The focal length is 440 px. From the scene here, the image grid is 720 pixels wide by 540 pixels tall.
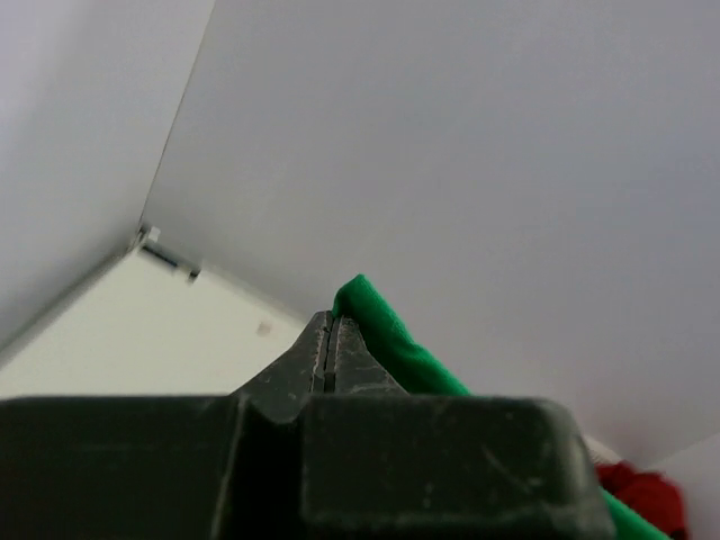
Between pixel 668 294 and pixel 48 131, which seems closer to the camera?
pixel 48 131

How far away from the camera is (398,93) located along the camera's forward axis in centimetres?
65.4

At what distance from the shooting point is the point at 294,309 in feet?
2.938

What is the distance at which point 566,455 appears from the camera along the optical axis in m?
0.032

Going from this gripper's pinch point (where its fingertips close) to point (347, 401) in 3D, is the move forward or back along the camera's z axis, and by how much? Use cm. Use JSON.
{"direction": "back", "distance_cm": 11.4}

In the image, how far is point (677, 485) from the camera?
2.943ft

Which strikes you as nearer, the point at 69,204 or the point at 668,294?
the point at 69,204

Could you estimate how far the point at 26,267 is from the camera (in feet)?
1.787

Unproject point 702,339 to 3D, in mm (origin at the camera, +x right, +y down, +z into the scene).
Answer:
(637, 118, 792)

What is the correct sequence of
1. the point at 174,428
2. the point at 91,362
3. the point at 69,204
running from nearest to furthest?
the point at 174,428, the point at 69,204, the point at 91,362

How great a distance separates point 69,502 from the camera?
0.099ft

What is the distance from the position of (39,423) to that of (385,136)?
0.699 m

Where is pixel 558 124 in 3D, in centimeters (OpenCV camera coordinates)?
(30.5, -22.1, 64.6)

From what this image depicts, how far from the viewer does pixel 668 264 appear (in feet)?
2.402

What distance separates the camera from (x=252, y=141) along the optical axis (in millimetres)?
719

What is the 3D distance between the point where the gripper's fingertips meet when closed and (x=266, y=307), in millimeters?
761

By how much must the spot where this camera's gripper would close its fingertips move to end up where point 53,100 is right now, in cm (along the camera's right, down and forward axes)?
(-28.1, -18.4, 27.1)

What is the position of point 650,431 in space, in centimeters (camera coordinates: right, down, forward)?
(62.9, 33.0, 91.7)

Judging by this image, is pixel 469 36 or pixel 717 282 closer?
pixel 469 36

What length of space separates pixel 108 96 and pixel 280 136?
0.872ft

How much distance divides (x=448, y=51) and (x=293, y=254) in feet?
1.395

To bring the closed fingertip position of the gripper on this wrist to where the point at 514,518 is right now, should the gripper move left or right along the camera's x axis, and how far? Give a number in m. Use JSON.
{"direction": "right", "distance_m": 0.016}

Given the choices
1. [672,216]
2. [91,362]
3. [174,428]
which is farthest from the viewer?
[672,216]

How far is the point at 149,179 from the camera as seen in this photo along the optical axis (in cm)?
75.9

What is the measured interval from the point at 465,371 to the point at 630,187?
1.504 feet

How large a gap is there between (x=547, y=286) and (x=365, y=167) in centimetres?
38.9

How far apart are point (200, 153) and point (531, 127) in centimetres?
52.9
